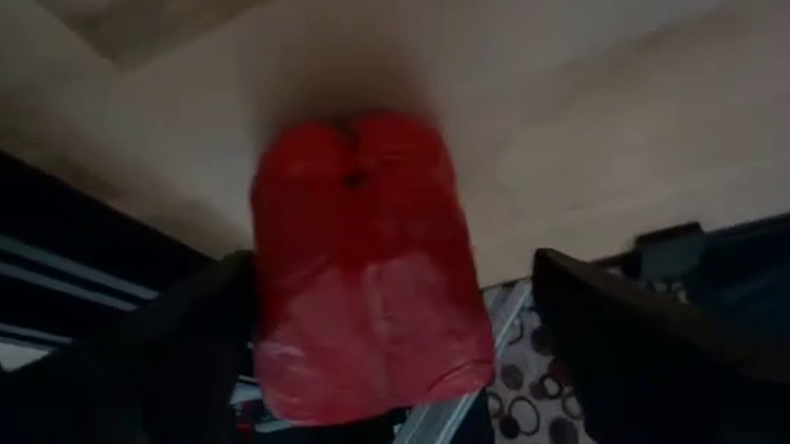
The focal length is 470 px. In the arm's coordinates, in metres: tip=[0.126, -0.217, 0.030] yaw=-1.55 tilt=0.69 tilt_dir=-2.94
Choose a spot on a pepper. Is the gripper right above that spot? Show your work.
Pepper: pixel (367, 262)
Where the gripper would land: (399, 268)
Error right in the image: about -0.009 m
Error up in the image: about 0.015 m
Image right, in the arm's axes = (cos(yaw), sin(yaw)) = (cos(-1.55), sin(-1.55)) = (0.021, -1.000)
Image up, in the arm's axes = (-sin(yaw), cos(yaw)) = (1.000, 0.021)
Move = error right * image right + error up * image up = -0.009 * (0.021, -1.000) + 0.015 * (1.000, 0.021) = (0.015, 0.009) m
New position = tip + move = (0.126, -0.217) + (0.015, 0.009) = (0.141, -0.208) m
Length of the move = sqrt(0.015^2 + 0.009^2) = 0.017 m
Lined up (within 0.02 m)? 0.017 < 0.02, so yes
